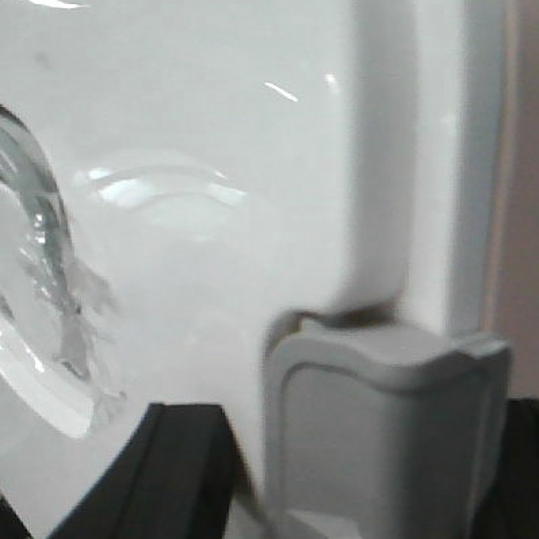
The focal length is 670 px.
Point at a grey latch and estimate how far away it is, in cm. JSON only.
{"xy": [385, 415], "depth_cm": 7.8}
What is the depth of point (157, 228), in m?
0.113
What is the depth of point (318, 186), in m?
0.084
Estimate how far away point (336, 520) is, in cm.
9.1
